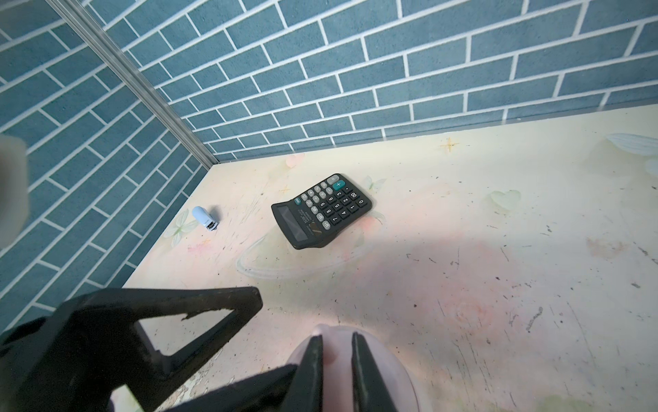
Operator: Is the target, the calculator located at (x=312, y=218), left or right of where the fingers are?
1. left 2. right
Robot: 1
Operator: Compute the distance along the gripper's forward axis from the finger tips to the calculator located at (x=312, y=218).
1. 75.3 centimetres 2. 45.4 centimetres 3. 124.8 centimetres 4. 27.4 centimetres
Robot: 4
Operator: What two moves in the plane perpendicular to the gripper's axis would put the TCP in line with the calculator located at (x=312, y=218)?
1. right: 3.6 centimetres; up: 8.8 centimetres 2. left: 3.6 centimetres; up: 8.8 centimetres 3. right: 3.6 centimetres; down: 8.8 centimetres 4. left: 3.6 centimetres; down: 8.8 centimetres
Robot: 4
